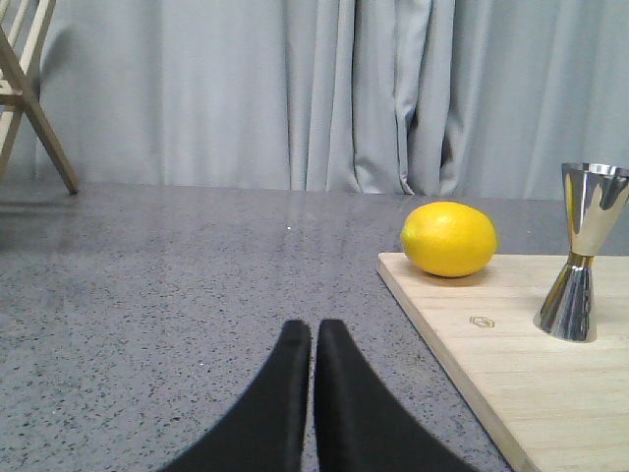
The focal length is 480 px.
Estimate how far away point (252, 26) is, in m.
0.697
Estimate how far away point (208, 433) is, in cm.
7.0
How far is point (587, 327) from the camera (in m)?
0.331
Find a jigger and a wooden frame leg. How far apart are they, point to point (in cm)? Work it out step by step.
Jigger: at (581, 253), depth ≈ 32.6 cm
Wooden frame leg: at (30, 93), depth ≈ 50.1 cm
Gap across the image ≈ 49.1 cm
Depth gap = 50.1 - 32.6 = 17.5 cm
Straight-line distance = sqrt(gap across the image^2 + depth gap^2) = sqrt(49.1^2 + 17.5^2) = 52.1 cm
